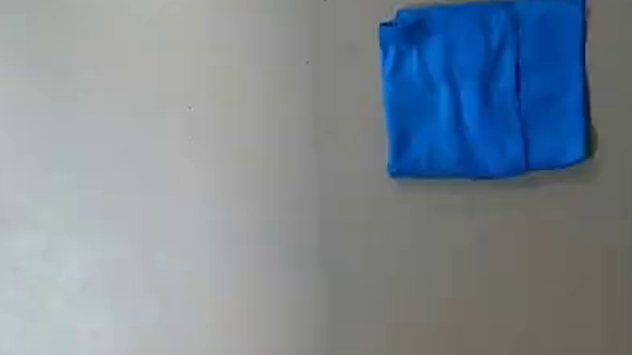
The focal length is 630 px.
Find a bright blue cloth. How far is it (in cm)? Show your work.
Location: (486, 92)
Edge pixels: (381, 69), (584, 56)
Span in the image = √((584 − 381)² + (69 − 56)²) = 203 px
Physical span ≈ 17.1 cm
Depth = focal length × physical span / span in the image = 630 × 17.1 / 203 = 53.1 cm
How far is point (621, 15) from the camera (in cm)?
51.7
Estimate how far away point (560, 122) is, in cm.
53.0
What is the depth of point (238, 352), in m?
0.609
